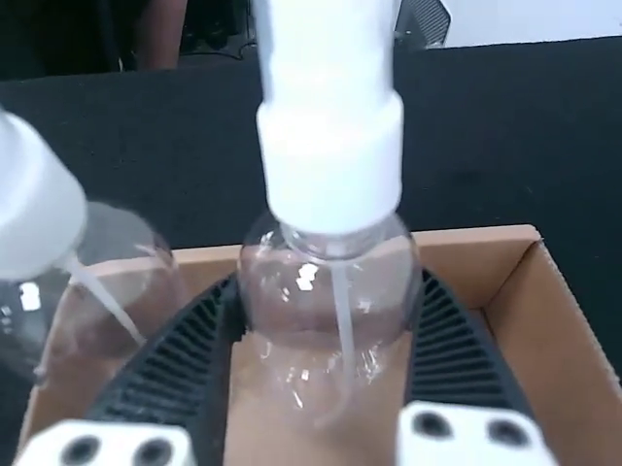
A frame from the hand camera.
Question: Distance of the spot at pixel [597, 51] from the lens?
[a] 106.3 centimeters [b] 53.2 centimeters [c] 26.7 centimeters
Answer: [c] 26.7 centimeters

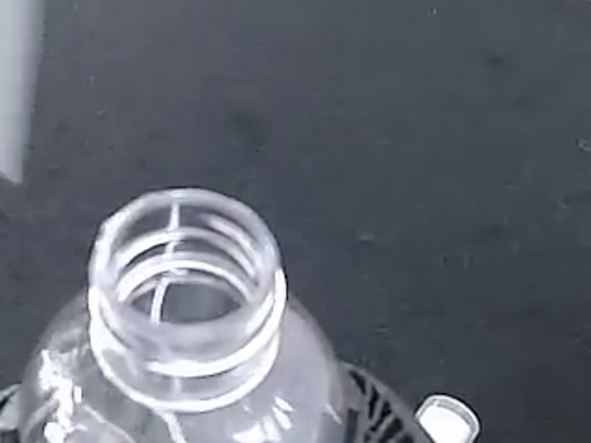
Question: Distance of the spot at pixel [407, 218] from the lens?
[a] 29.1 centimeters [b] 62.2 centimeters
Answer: [a] 29.1 centimeters

